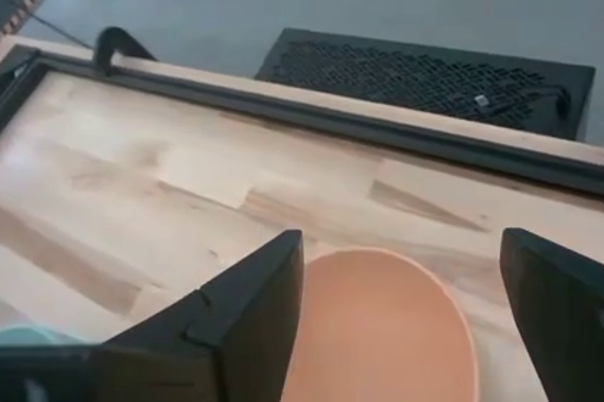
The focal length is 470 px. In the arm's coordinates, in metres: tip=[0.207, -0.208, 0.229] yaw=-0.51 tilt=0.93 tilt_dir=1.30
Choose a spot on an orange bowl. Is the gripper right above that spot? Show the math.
Orange bowl: pixel (378, 335)
Where the gripper would land: (474, 358)
Offset right in the picture ≈ -0.069 m
Offset up in the picture ≈ 0.028 m
Picture right, in the arm's axes = (cos(yaw), sin(yaw)) = (cos(-0.51), sin(-0.51)) = (0.873, -0.488)
Picture up, in the arm's axes = (-sin(yaw), cos(yaw)) = (0.488, 0.873)
Move = offset right × picture right + offset up × picture up = -0.069 × (0.873, -0.488) + 0.028 × (0.488, 0.873) = (-0.047, 0.058) m
Target = tip + move = (0.207, -0.208) + (-0.047, 0.058) = (0.160, -0.150) m
Distance to move = √((-0.047)² + 0.058²) = 0.075 m
Lined up (within 0.02 m)? 0.075 ≥ 0.02, so no
